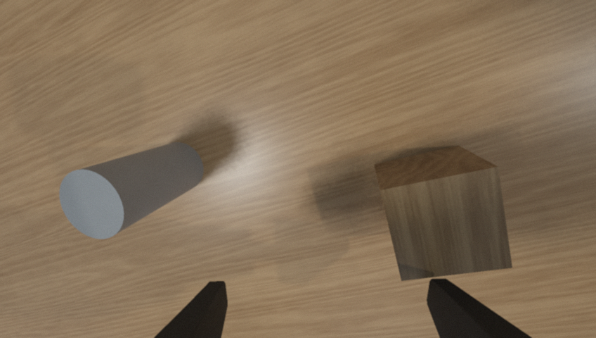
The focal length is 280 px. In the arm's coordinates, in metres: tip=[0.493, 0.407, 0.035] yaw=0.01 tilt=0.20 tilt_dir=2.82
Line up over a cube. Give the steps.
Cube: at (444, 213)
Going straight down, the gripper lands at: (335, 230)
Gap right in the picture ≈ 0.046 m
Gap up in the picture ≈ 0.033 m
Picture right, in the arm's axes = (cos(yaw), sin(yaw)) = (cos(0.01), sin(0.01)) = (1.000, 0.010)
Picture up, in the arm's axes = (-sin(yaw), cos(yaw)) = (-0.010, 1.000)
Move = gap right × picture right + gap up × picture up = 0.046 × (1.000, 0.010) + 0.033 × (-0.010, 1.000) = (0.046, 0.033) m
New position = tip + move = (0.493, 0.407) + (0.046, 0.033) = (0.539, 0.440) m
Length of the move = √(0.046² + 0.033²) = 0.057 m
Lined up already (within 0.02 m)? 0.057 ≥ 0.02, so no
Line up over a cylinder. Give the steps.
Cylinder: at (128, 188)
Going straight down, the gripper lands at: (335, 230)
Gap right in the picture ≈ -0.086 m
Gap up in the picture ≈ 0.044 m
Picture right, in the arm's axes = (cos(yaw), sin(yaw)) = (cos(0.01), sin(0.01)) = (1.000, 0.010)
Picture up, in the arm's axes = (-sin(yaw), cos(yaw)) = (-0.010, 1.000)
Move = gap right × picture right + gap up × picture up = -0.086 × (1.000, 0.010) + 0.044 × (-0.010, 1.000) = (-0.086, 0.043) m
New position = tip + move = (0.493, 0.407) + (-0.086, 0.043) = (0.407, 0.450) m
Length of the move = √((-0.086)² + 0.043²) = 0.096 m
Lined up already (within 0.02 m)? 0.096 ≥ 0.02, so no
